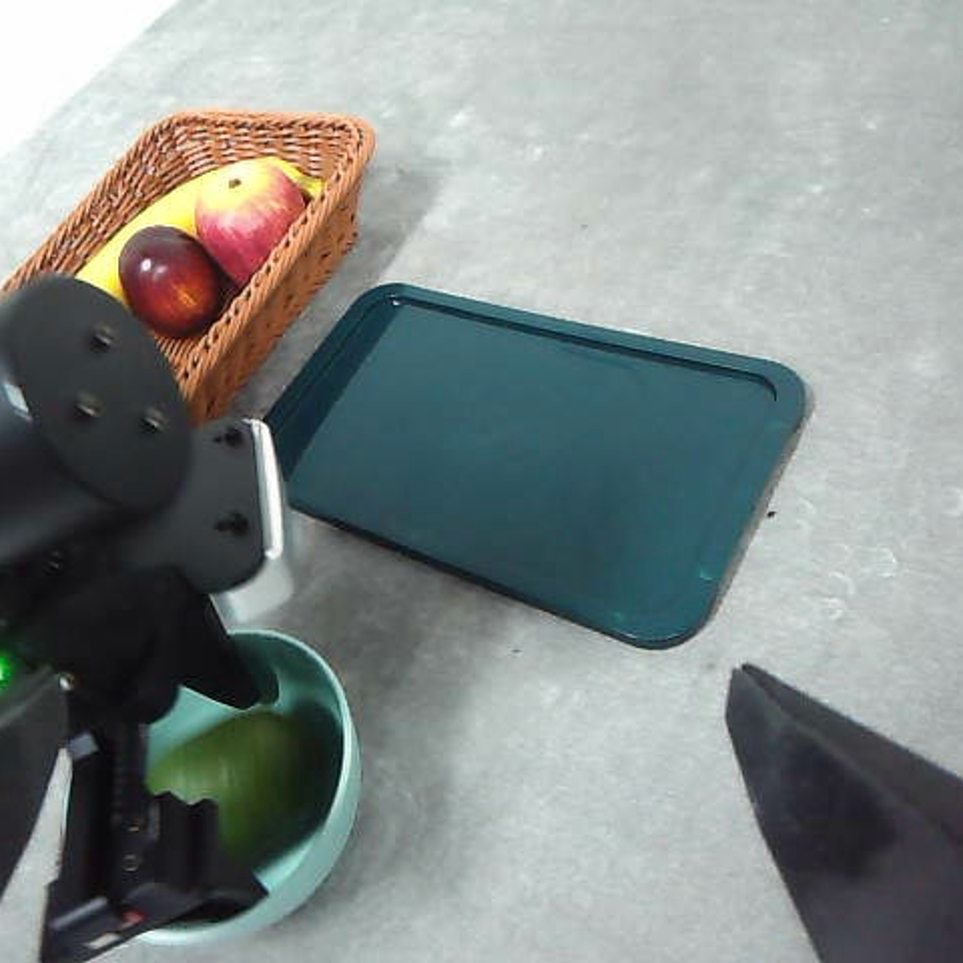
Distance the end effector must still advance to draw even with the dark green tray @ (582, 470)?
A: 5.7 in B: 12.2 in
B: 12.2 in
Give the straight-line distance between the teal bowl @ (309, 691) and the tool tip.
A: 4.6 in B: 6.8 in C: 10.1 in
C: 10.1 in
How much lateral travel brings the tool tip in line with the dark green tray?
A: 3.6 in left B: 3.6 in right
B: 3.6 in right
